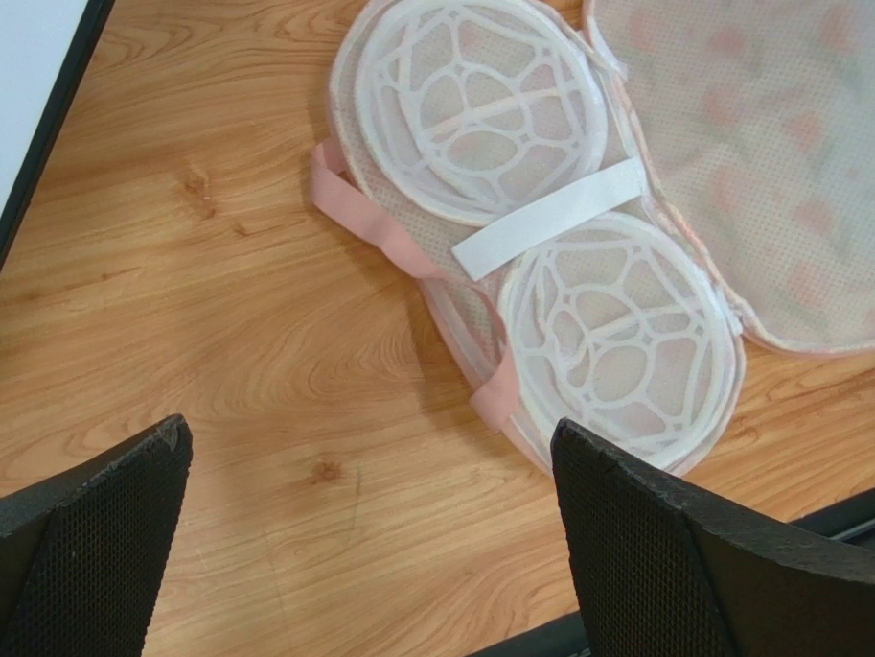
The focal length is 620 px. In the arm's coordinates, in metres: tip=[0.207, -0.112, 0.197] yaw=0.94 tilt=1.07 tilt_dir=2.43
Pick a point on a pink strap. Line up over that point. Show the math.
Pink strap: at (340, 199)
Going straight down, the gripper lands at: (321, 451)
Offset right in the image ≈ 0.007 m
Offset up in the image ≈ 0.139 m
Image right, in the arm's axes = (cos(yaw), sin(yaw)) = (cos(0.94), sin(0.94)) = (0.590, 0.808)
Image up, in the arm's axes = (-sin(yaw), cos(yaw)) = (-0.808, 0.590)
Move = offset right × image right + offset up × image up = 0.007 × (0.590, 0.808) + 0.139 × (-0.808, 0.590) = (-0.108, 0.088) m
New position = tip + move = (0.207, -0.112) + (-0.108, 0.088) = (0.099, -0.024) m
Distance to move = √((-0.108)² + 0.088²) = 0.139 m
Lined up to begin with (within 0.02 m)? 0.139 ≥ 0.02, so no
